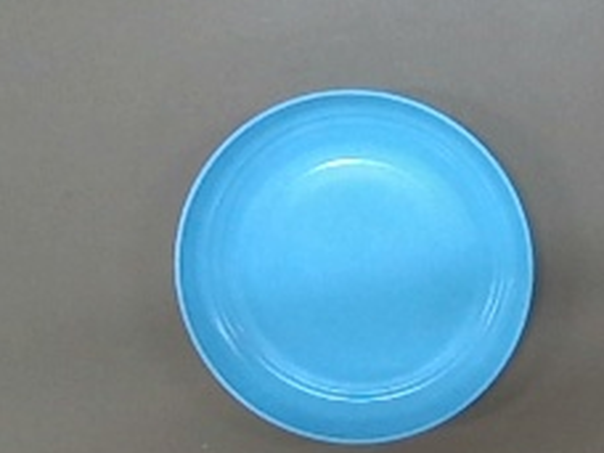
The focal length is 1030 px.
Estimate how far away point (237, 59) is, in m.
0.58
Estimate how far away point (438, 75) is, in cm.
57.4
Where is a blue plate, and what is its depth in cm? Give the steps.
Position in the image: (358, 266)
Opposite edges: (176, 267), (533, 267)
Size in the image = 533 - 176 = 357 px
True size ≈ 19.7 cm
Distance = focal length * true size / size in the image = 1030 * 19.7 / 357 = 56.8 cm
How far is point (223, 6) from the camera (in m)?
0.57
